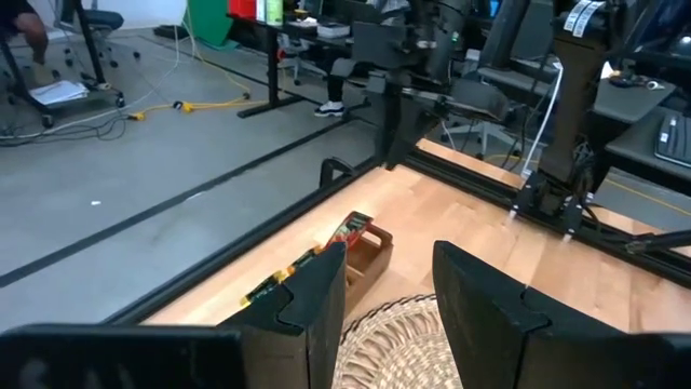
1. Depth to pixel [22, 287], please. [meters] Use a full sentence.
Relative to the camera, pixel [22, 287] sits at a depth of 1.316 m.
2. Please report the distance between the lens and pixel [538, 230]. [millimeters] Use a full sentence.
The camera sees pixel [538, 230] at a depth of 676 mm.
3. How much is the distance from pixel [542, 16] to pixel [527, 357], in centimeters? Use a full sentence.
A straight line from pixel [542, 16] to pixel [527, 357] would be 128.5 cm long.
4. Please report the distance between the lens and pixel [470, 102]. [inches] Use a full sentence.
The range from the camera to pixel [470, 102] is 12.0 in.
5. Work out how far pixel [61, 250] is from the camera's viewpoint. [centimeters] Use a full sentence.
In this image, the depth of pixel [61, 250] is roughly 149.5 cm.
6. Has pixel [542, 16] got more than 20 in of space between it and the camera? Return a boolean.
True
